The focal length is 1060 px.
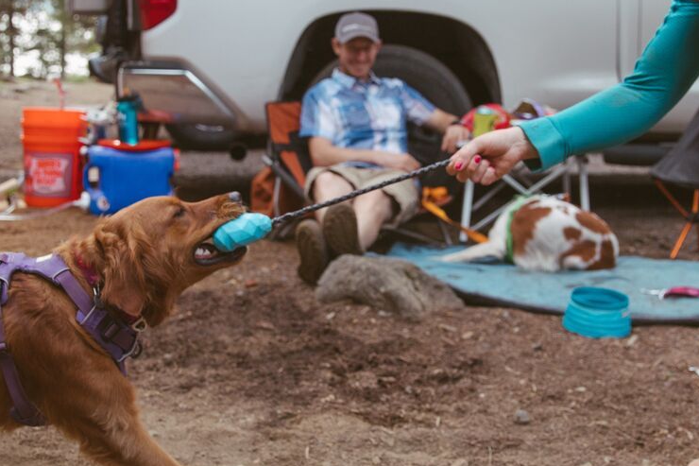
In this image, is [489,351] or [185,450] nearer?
[185,450]

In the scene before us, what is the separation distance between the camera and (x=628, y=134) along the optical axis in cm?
302

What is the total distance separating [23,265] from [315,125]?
333 cm

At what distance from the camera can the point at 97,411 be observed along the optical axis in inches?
111

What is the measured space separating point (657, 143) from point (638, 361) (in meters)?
2.76

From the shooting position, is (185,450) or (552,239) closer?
(185,450)

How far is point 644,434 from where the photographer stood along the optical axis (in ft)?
11.7

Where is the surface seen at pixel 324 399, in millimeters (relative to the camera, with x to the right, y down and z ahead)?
(-91, 606, 3885)

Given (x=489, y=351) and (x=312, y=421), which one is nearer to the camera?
(x=312, y=421)

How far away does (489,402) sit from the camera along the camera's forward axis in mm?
3895

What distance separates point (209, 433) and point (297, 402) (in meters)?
0.40

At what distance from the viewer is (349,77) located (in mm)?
6059

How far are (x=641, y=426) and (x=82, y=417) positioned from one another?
189cm

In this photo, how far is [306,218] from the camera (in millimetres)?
5309

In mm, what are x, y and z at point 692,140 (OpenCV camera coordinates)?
(1947, -526, 5936)

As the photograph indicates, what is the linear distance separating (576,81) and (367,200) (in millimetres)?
1700

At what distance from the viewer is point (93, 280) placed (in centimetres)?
287

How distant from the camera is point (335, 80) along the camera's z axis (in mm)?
6073

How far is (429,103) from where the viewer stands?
20.7ft

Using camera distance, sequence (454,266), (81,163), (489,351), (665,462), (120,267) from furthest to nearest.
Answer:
1. (81,163)
2. (454,266)
3. (489,351)
4. (665,462)
5. (120,267)

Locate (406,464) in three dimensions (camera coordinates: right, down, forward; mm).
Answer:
(180, 724, 3332)

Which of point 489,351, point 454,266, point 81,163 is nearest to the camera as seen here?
point 489,351

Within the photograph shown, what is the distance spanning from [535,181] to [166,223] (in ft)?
13.1
